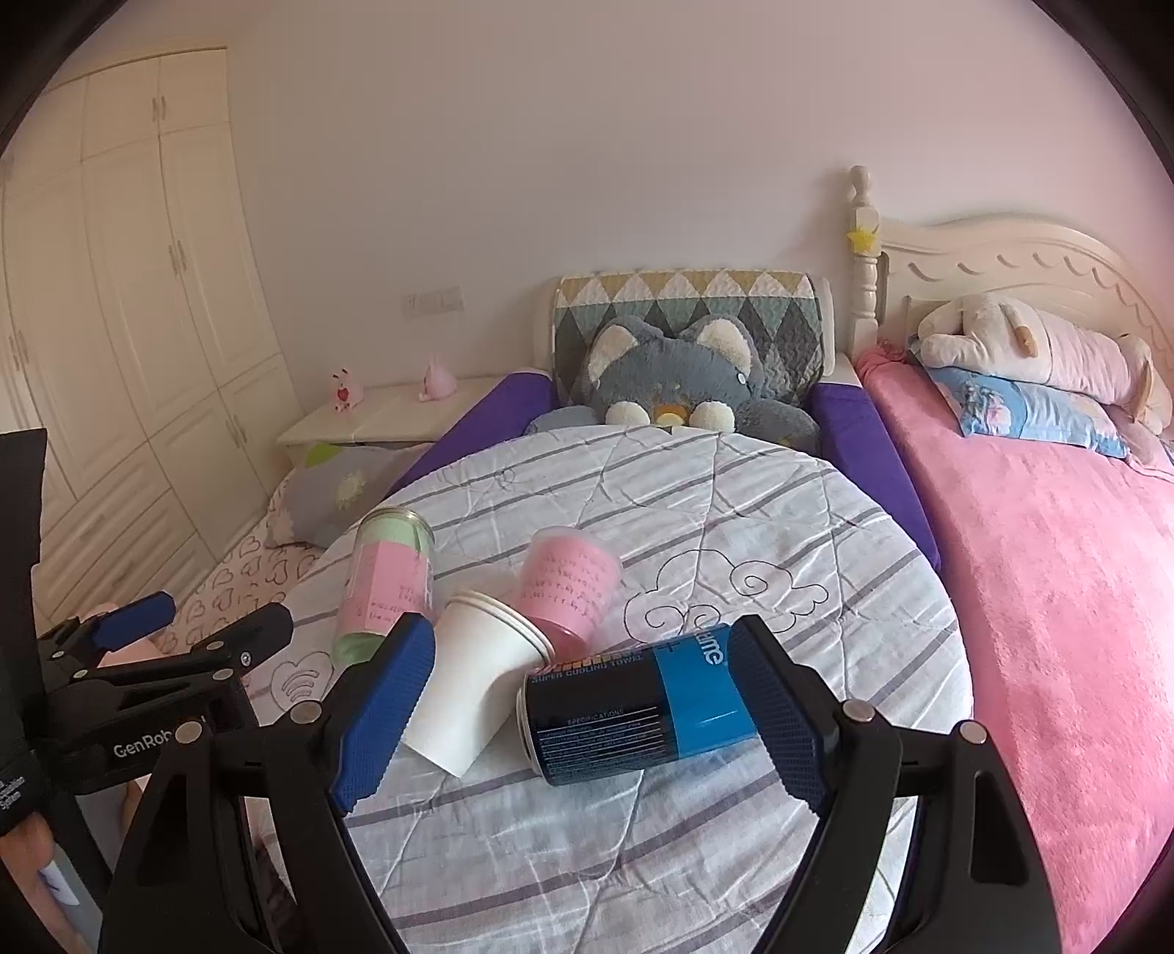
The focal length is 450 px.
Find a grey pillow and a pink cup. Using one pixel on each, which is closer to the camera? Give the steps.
Grey pillow: pixel (315, 505), depth ≈ 113.1 cm
Pink cup: pixel (569, 574), depth ≈ 27.1 cm
Depths: 27.1 < 113.1
Answer: pink cup
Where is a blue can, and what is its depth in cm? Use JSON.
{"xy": [609, 713], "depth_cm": 18.9}
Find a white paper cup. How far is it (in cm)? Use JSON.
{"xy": [486, 647], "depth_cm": 22.7}
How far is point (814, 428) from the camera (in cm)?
77.1
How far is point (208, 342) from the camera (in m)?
1.323
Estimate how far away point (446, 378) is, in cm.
137.1
